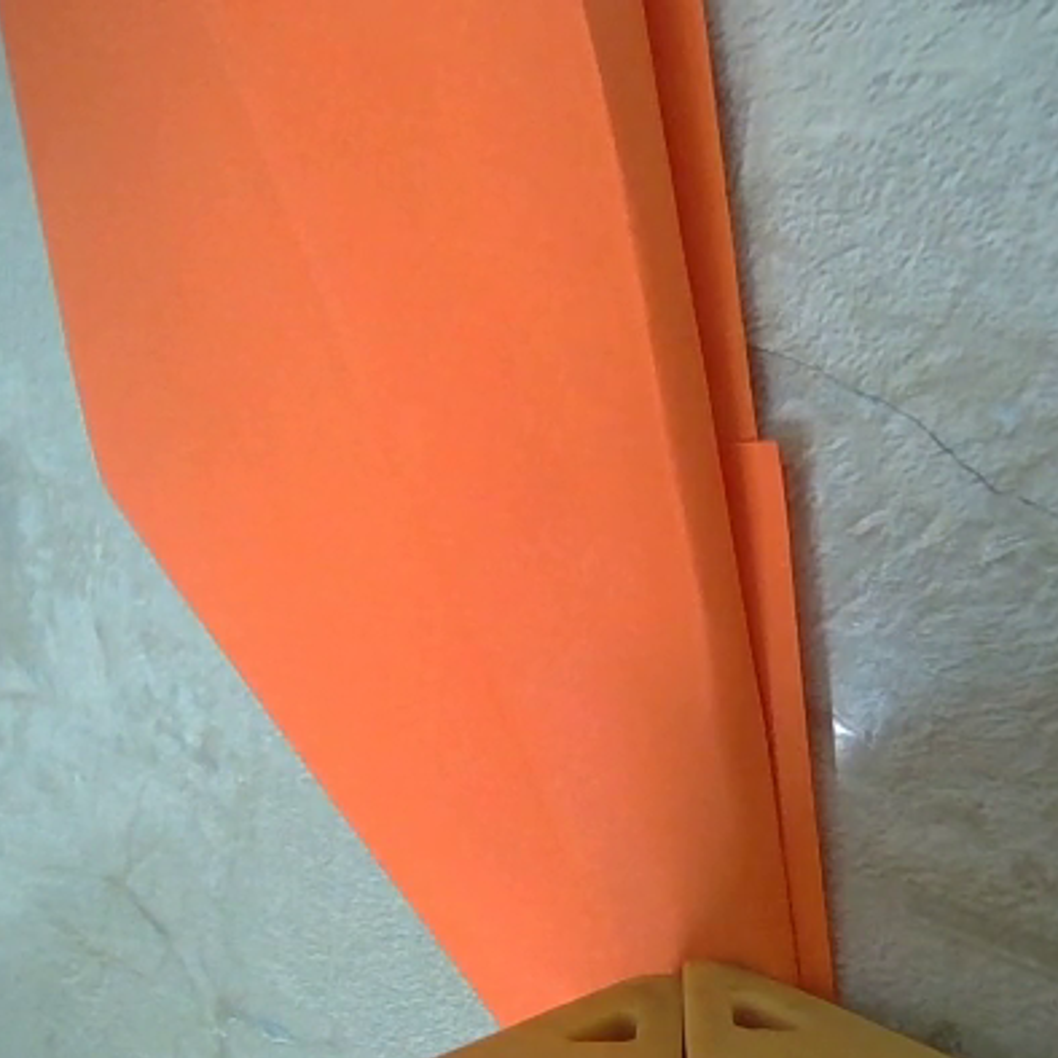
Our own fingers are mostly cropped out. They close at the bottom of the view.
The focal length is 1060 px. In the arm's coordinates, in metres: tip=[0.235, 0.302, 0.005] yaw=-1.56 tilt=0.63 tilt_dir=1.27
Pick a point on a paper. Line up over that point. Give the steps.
Paper: at (428, 457)
Spot straight below the gripper: (698, 1015)
Offset right in the image ~ -0.026 m
Offset up in the image ~ 0.047 m
Image right, in the arm's axes = (cos(yaw), sin(yaw)) = (cos(-1.56), sin(-1.56)) = (0.011, -1.000)
Image up, in the arm's axes = (-sin(yaw), cos(yaw)) = (1.000, 0.011)
Move = offset right * image right + offset up * image up = -0.026 * (0.011, -1.000) + 0.047 * (1.000, 0.011) = (0.047, 0.027) m
Goal = tip + move = (0.235, 0.302) + (0.047, 0.027) = (0.282, 0.329) m
Distance to move = sqrt(0.047**2 + 0.027**2) = 0.054 m
Lined up already (within 0.02 m)? 0.054 >= 0.02, so no
